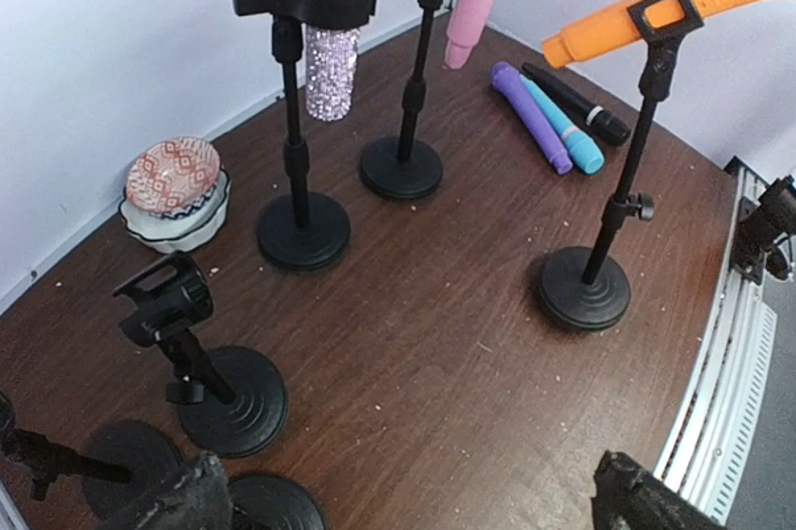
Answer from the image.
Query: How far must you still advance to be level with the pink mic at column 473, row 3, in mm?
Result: Roughly 347 mm
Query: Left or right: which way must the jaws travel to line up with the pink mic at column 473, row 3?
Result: Right
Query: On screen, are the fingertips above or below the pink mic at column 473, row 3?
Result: Below
